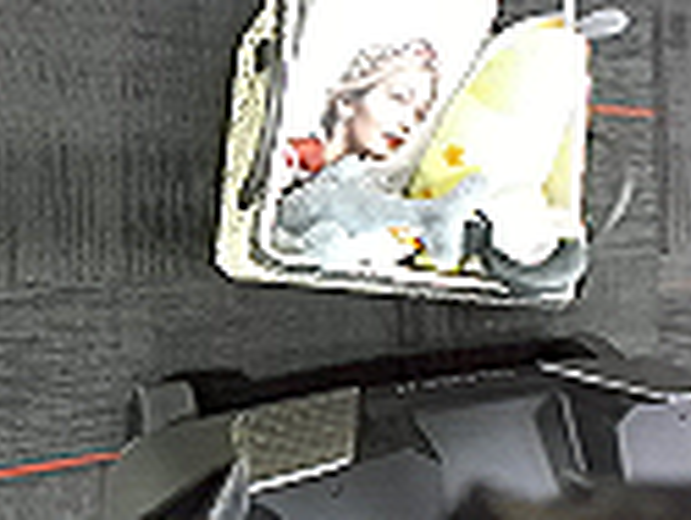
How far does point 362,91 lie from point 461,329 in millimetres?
391

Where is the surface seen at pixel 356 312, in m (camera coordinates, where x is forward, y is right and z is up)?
(0.659, 0.014, -0.070)

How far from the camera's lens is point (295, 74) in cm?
46.6

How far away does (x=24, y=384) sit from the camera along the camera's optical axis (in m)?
0.488

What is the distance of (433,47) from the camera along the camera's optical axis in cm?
47.9

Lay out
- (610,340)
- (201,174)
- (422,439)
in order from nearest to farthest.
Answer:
(422,439), (201,174), (610,340)

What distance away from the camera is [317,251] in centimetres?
44.0

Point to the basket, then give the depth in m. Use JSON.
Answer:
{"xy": [406, 152], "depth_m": 0.548}

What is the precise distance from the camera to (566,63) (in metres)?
0.485

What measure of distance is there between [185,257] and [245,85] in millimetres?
204

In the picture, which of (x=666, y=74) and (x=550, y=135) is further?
(x=666, y=74)

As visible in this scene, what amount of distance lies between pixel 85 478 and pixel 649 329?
2.973ft

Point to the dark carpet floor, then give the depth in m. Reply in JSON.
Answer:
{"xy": [19, 207], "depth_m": 0.491}

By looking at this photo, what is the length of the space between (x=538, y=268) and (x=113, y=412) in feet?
1.537

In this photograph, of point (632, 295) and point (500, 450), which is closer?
point (500, 450)

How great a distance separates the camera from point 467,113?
0.507 m

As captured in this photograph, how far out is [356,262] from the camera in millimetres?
500

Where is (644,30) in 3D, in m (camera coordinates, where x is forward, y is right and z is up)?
(0.899, 0.511, 0.395)

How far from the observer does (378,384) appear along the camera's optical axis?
67.0 cm
